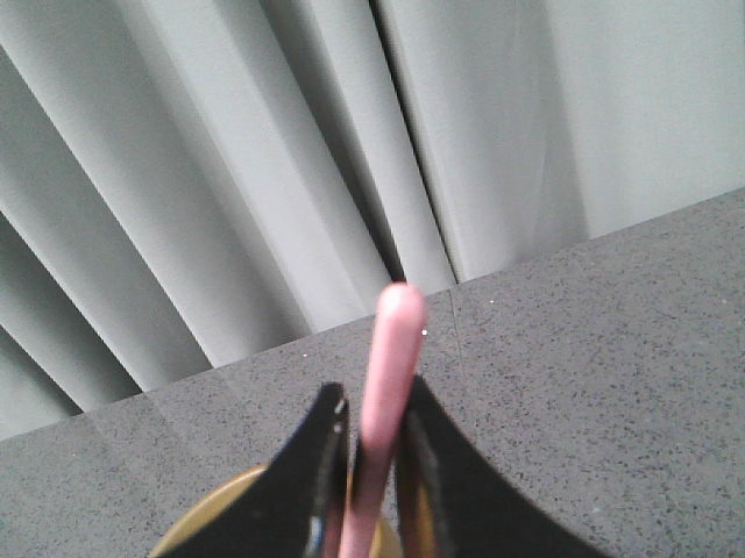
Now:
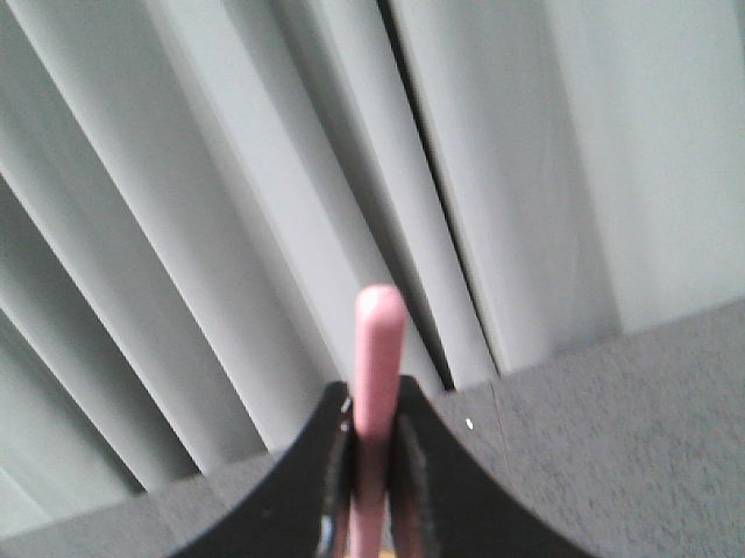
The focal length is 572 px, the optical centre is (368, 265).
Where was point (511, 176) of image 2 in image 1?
[476, 57]
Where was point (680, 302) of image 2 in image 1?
[651, 204]
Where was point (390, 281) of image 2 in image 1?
[341, 181]
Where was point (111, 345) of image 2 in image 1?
[32, 255]
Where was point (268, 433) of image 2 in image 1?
[212, 348]
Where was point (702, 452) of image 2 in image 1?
[669, 351]
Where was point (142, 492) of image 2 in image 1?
[78, 413]
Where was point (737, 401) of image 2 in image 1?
[708, 299]
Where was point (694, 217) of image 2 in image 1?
[672, 107]
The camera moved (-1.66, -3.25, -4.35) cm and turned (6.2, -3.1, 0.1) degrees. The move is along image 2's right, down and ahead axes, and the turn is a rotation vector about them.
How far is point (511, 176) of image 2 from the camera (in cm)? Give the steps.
In image 1: (476, 57)
Lens distortion: small
Corrected for the turn = (476, 57) rotated by (-6.2, 3.1, -0.1) degrees = (504, 123)
Disparity in y = 123 − 176 = -53 px
Pixels from centre = 123 − 265 = -142 px
Depth = (focal length × move down − pixels from centre × move ahead) / disparity = (572 × (-3.25) − (-142) × (-4.35)) / (-53) = (-1859 − 617.7) / (-53) = -2476.7 / (-53) = 46.7 cm
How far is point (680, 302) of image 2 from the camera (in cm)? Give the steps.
In image 1: (651, 204)
Lens distortion: small
Corrected for the turn = (651, 204) rotated by (-6.2, 3.1, -0.1) degrees = (689, 265)
Disparity in y = 265 − 302 = -37 px
Pixels from centre = 265 − 265 = 0 px
Depth = (focal length × move down − pixels from centre × move ahead) / disparity = (572 × (-3.25) − 0 × (-4.35)) / (-37) = (-1859 − 0) / (-37) = -1859 / (-37) = 50.2 cm
